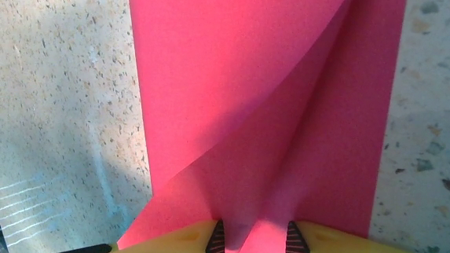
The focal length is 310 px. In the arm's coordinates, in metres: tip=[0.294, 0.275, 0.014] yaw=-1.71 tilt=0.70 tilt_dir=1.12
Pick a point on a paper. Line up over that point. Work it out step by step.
Paper: at (265, 74)
Spot straight below the gripper: (268, 226)
Error right in the picture ≈ 0.000 m
Error up in the picture ≈ 0.049 m
Picture right, in the arm's axes = (cos(yaw), sin(yaw)) = (cos(-1.71), sin(-1.71)) = (-0.139, -0.990)
Picture up, in the arm's axes = (-sin(yaw), cos(yaw)) = (0.990, -0.139)
Move = error right × picture right + error up × picture up = 0.000 × (-0.139, -0.990) + 0.049 × (0.990, -0.139) = (0.049, -0.007) m
New position = tip + move = (0.294, 0.275) + (0.049, -0.007) = (0.343, 0.268) m
Distance to move = √(0.049² + (-0.007)²) = 0.049 m
Lined up already (within 0.02 m)? 0.049 ≥ 0.02, so no
